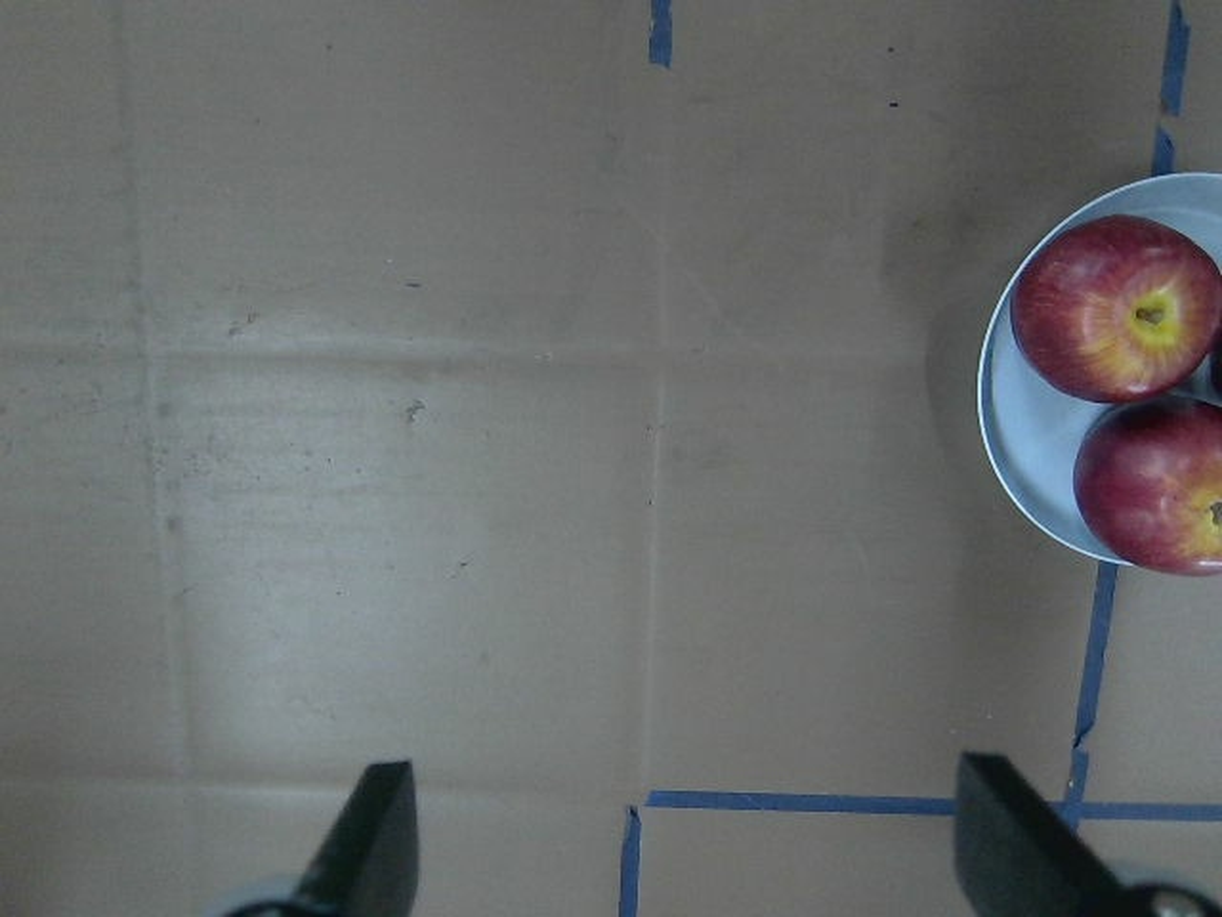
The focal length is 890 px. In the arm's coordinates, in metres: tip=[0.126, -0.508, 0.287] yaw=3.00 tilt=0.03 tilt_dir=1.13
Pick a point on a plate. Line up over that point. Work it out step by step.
Plate: at (1011, 411)
Going straight down, the gripper lands at: (647, 501)
Offset right in the picture ≈ 0.175 m
Offset up in the picture ≈ 0.042 m
Picture right, in the arm's axes = (cos(yaw), sin(yaw)) = (cos(3.00), sin(3.00)) = (-0.990, 0.141)
Picture up, in the arm's axes = (-sin(yaw), cos(yaw)) = (-0.141, -0.990)
Move = offset right × picture right + offset up × picture up = 0.175 × (-0.990, 0.141) + 0.042 × (-0.141, -0.990) = (-0.179, -0.017) m
Target = tip + move = (0.126, -0.508) + (-0.179, -0.017) = (-0.053, -0.525) m
Distance to move = √((-0.179)² + (-0.017)²) = 0.180 m
Lined up to begin with (within 0.02 m)? 0.180 ≥ 0.02, so no
